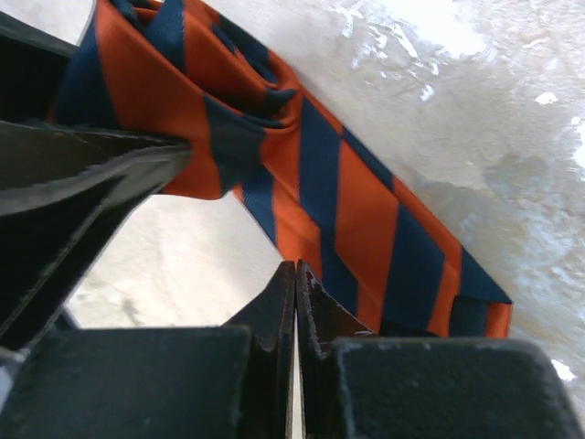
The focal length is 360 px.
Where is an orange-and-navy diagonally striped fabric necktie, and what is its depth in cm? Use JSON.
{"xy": [169, 68], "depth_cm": 9.3}
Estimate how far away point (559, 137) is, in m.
0.111
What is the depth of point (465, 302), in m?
0.128
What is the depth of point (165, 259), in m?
0.218
